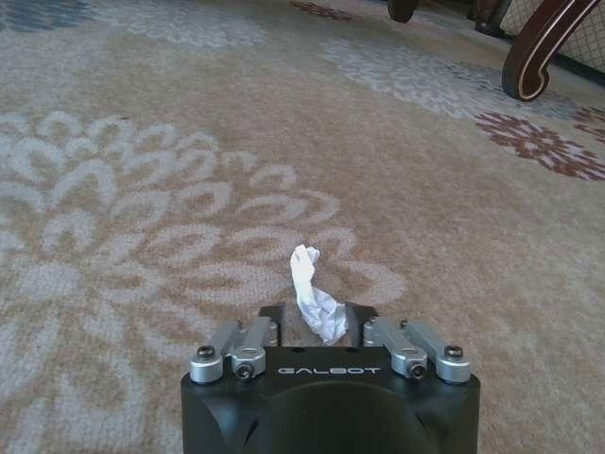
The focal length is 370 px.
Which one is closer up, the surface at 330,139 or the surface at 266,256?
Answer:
the surface at 266,256
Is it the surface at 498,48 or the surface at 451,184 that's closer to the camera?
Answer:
the surface at 451,184
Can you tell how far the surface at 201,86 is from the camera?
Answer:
about 47.9 centimetres
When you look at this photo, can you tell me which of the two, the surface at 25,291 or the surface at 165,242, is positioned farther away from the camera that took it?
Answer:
the surface at 165,242
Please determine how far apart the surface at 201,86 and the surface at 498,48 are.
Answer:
about 126.0 centimetres
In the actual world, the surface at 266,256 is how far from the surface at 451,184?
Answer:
about 25.6 centimetres
